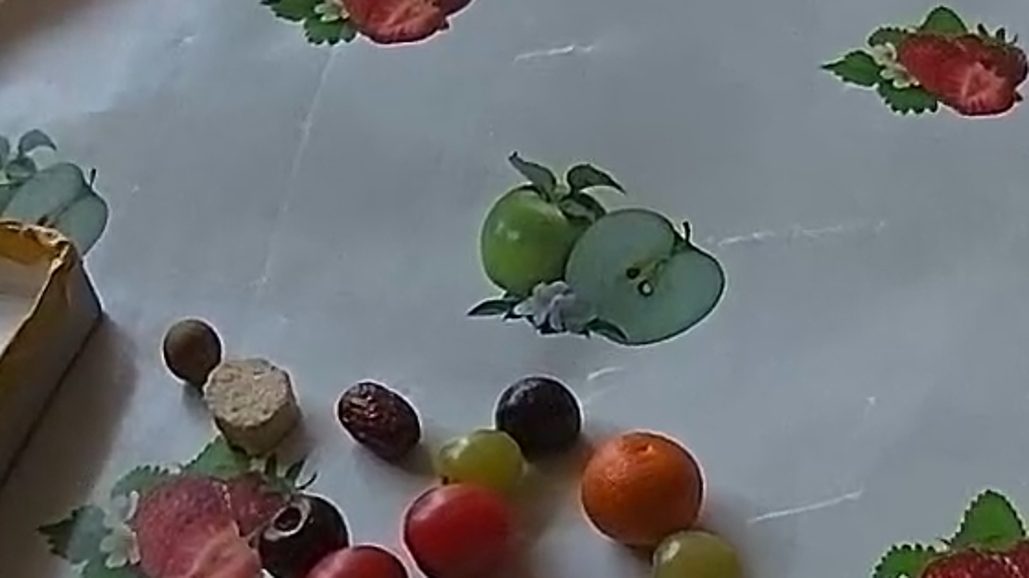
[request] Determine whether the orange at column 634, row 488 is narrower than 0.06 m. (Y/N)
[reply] Y
